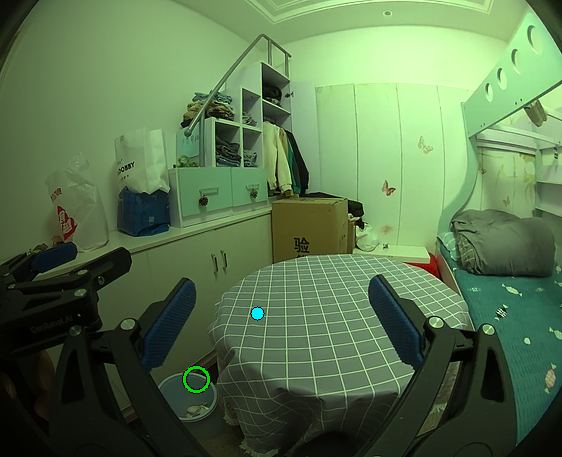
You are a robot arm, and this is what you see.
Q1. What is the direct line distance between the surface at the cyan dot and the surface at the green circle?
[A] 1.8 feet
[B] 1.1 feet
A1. A

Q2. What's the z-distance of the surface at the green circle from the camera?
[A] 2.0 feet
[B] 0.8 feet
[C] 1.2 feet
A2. A

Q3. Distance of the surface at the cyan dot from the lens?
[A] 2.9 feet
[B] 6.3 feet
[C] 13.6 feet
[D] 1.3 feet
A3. D

